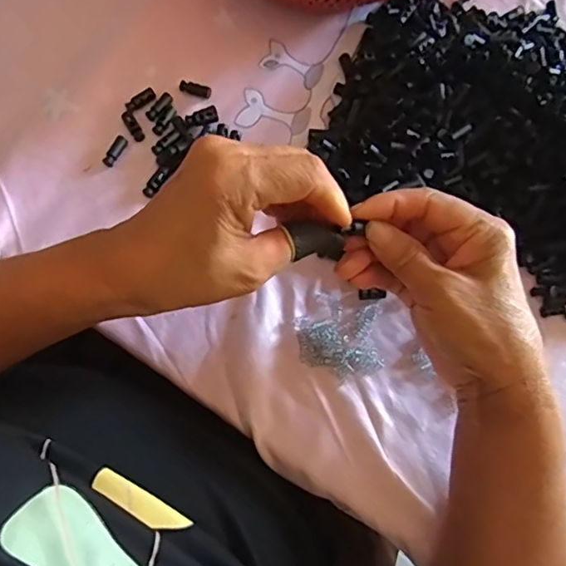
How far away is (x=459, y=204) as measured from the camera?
306mm

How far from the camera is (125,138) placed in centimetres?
42.5

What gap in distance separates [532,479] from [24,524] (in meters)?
0.245

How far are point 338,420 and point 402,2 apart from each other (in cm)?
33.8

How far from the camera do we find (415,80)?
420mm

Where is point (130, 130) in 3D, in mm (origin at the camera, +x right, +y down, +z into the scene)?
(-117, -116, 428)

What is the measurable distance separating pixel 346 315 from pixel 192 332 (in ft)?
0.351

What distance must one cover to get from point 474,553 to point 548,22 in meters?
0.421

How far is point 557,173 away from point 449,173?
71mm

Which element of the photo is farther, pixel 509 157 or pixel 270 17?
pixel 270 17

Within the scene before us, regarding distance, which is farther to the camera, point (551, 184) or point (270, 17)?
point (270, 17)

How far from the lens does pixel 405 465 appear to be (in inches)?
13.76

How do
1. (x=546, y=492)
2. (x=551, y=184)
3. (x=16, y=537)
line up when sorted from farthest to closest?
(x=551, y=184), (x=546, y=492), (x=16, y=537)

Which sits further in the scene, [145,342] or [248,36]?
[248,36]

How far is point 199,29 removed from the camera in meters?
0.467

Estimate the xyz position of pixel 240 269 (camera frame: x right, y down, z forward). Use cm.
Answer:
(-2.1, -0.6, 27.7)

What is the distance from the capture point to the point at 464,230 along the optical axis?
0.305m

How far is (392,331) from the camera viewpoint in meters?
0.382

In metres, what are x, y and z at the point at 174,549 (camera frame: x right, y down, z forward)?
(-0.051, 0.127, 0.253)

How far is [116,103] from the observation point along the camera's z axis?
43.6 cm

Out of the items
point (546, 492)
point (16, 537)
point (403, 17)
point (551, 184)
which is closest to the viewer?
point (16, 537)

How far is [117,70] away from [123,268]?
24.2cm

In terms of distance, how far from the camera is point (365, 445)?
1.148 feet
